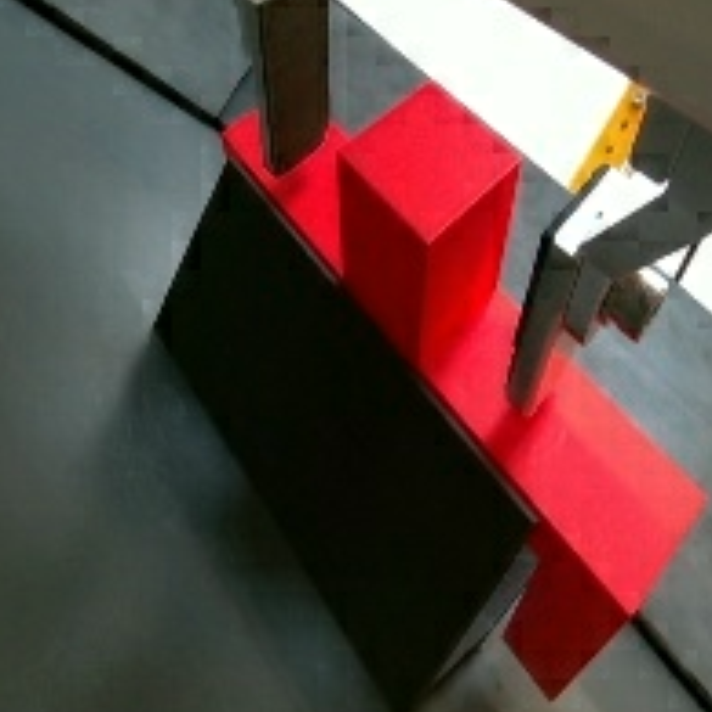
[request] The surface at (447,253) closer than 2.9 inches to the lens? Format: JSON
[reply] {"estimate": false}
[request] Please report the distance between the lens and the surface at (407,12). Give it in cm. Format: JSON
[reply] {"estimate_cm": 83.7}
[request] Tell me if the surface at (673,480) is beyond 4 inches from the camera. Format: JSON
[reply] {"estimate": true}
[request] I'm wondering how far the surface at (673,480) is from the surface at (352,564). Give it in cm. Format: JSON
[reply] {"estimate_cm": 7.7}
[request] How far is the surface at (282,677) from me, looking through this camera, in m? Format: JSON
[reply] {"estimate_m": 0.119}
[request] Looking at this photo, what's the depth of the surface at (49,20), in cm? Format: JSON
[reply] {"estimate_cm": 38.2}
